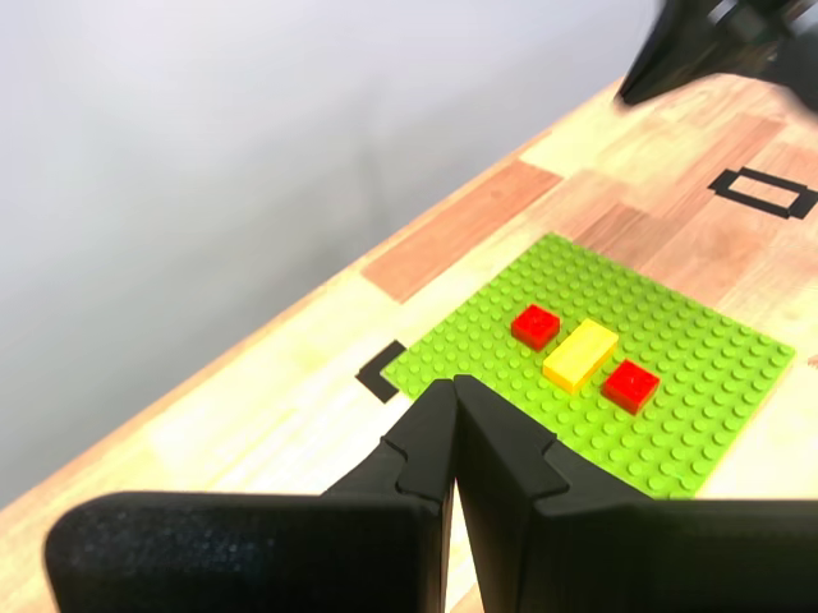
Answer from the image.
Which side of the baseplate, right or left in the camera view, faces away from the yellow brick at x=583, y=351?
right
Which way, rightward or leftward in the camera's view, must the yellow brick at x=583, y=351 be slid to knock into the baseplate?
rightward
